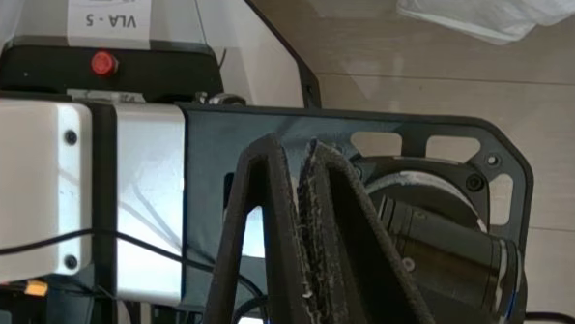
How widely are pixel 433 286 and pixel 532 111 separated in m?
0.702

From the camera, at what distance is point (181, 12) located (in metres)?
0.694

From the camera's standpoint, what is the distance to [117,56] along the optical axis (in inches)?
28.08

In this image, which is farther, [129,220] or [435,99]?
[435,99]

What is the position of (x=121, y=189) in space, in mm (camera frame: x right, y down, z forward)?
(-122, 19, 443)

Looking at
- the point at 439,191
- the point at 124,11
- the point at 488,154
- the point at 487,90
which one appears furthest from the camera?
the point at 487,90

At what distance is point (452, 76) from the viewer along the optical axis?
911mm

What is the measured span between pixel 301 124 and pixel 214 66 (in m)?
0.296

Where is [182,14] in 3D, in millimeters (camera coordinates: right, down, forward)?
(-121, -165, 695)

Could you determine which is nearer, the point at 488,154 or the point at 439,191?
the point at 439,191

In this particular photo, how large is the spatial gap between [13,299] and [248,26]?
37.8 cm

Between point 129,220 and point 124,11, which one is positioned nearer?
point 129,220

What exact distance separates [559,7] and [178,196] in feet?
1.211

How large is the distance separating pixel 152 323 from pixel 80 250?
0.512 feet

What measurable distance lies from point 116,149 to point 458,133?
239mm

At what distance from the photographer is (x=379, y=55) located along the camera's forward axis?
92.6 centimetres

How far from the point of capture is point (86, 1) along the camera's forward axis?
71.0cm

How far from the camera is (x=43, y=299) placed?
0.483 metres

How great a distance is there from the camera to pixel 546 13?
1.866 ft

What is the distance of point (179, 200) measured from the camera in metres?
0.437

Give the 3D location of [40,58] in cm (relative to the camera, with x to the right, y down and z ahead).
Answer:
(-29.8, -12.4, 73.0)

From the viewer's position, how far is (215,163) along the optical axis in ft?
1.434

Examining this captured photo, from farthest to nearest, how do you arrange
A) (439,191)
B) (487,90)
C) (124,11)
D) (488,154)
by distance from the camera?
(487,90) → (124,11) → (488,154) → (439,191)
